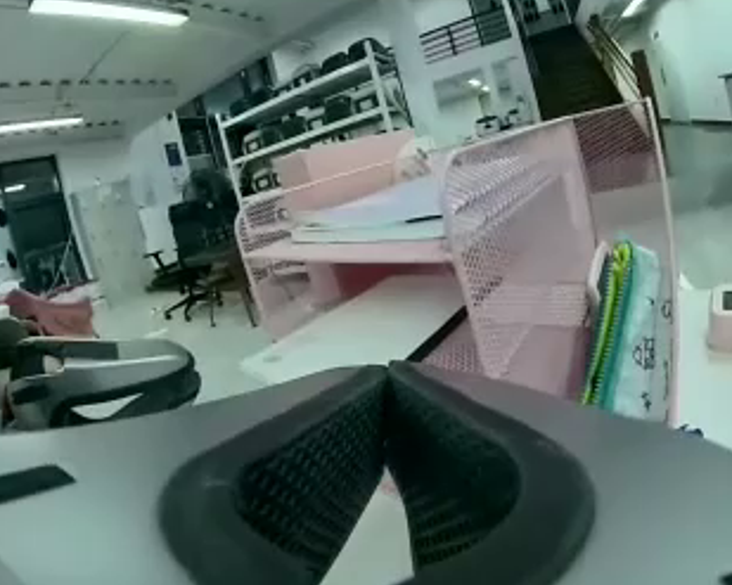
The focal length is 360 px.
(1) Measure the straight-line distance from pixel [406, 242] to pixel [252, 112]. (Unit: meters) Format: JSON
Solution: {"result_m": 3.68}
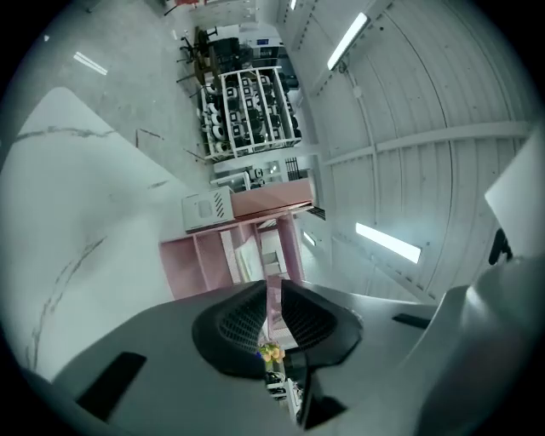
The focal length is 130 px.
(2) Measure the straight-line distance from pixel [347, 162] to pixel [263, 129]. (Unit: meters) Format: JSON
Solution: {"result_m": 1.95}
